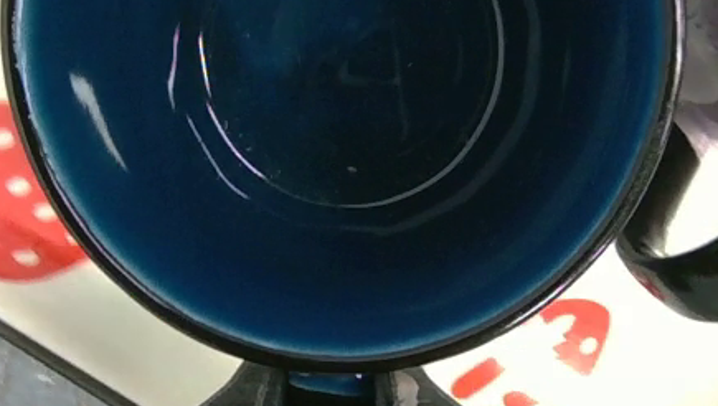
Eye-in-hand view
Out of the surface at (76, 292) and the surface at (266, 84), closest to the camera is the surface at (266, 84).
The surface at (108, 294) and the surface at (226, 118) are 0.08 metres apart.
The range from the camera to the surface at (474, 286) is 0.10 metres.
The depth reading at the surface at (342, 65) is 0.13 metres.
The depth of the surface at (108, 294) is 0.19 metres.
